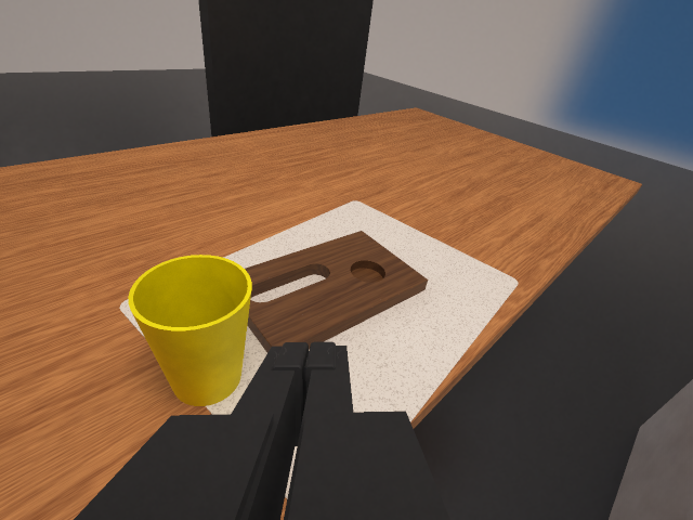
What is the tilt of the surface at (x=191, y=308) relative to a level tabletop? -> 83 deg
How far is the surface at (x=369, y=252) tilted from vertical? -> 90 deg
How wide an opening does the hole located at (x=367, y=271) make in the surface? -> 1.7 inches
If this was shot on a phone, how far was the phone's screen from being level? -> 54 deg
